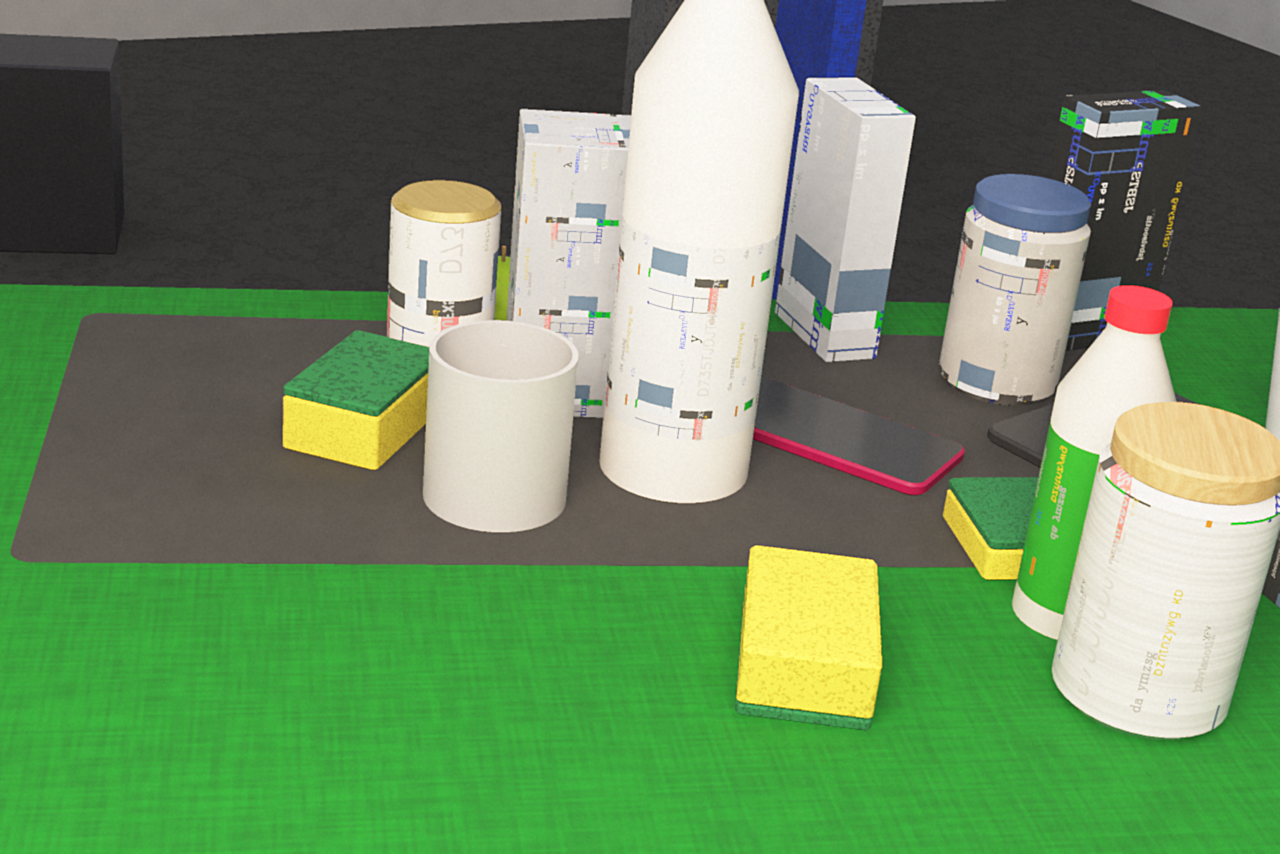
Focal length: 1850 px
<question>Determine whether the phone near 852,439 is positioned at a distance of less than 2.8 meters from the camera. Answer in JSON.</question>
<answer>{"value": true}</answer>
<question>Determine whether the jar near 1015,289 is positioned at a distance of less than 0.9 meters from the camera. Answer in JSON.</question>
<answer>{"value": false}</answer>
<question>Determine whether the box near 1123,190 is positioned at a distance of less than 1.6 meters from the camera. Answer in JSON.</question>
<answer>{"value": true}</answer>
